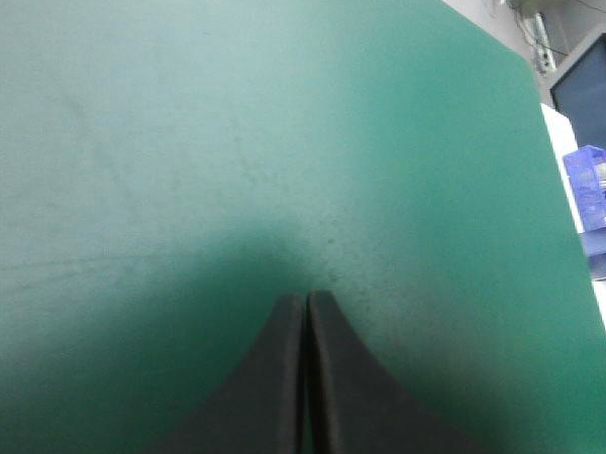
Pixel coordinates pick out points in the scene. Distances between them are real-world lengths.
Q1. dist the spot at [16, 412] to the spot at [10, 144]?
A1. about 107 mm

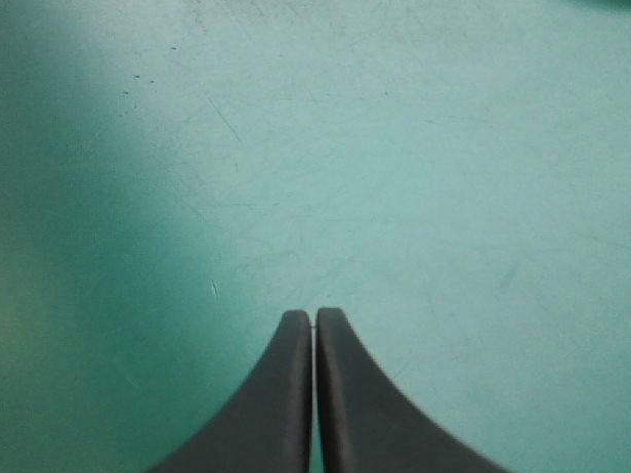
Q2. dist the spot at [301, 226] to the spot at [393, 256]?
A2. about 47 mm

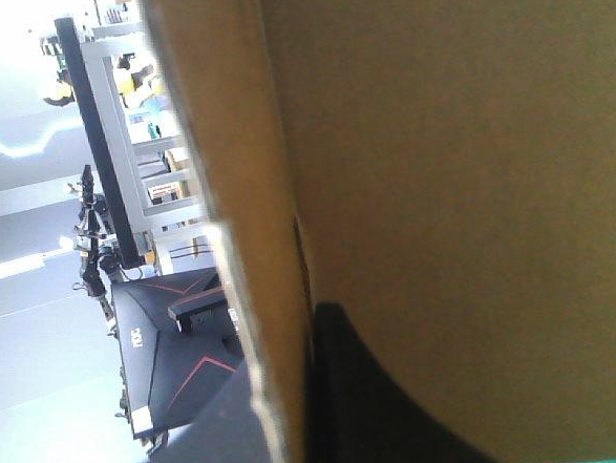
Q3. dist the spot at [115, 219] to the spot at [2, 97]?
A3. about 2327 mm

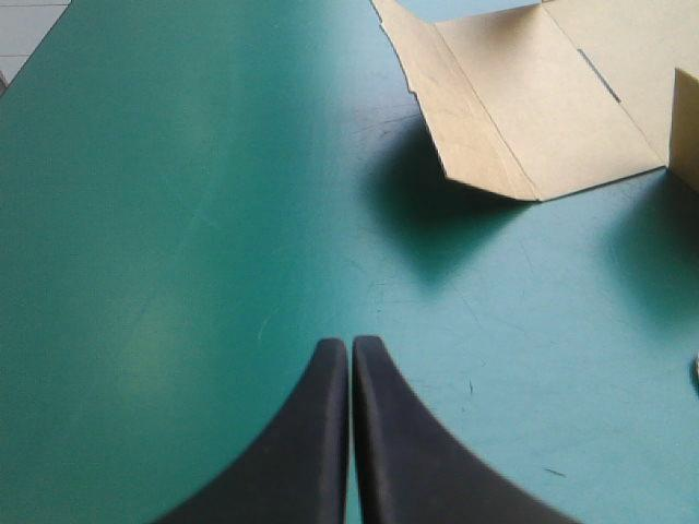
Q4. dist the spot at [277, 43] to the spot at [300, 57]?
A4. about 32 mm

